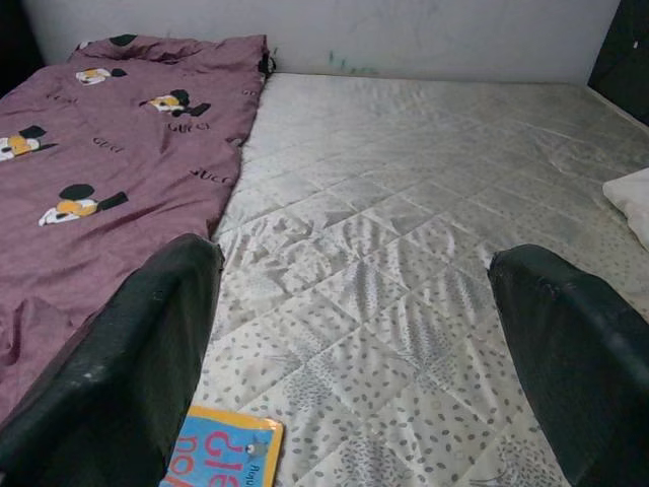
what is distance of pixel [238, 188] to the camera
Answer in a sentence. From the lens, pixel [238, 188] is about 32.0 in away.
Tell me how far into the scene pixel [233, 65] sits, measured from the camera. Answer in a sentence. The depth of pixel [233, 65] is 49.5 in.
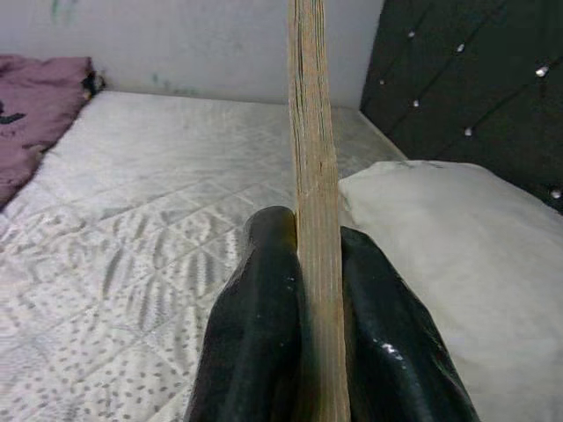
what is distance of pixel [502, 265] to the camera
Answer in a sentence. From the lens, pixel [502, 265] is about 20.0 in away.
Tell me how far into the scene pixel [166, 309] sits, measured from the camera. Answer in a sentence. The depth of pixel [166, 309] is 21.9 in.
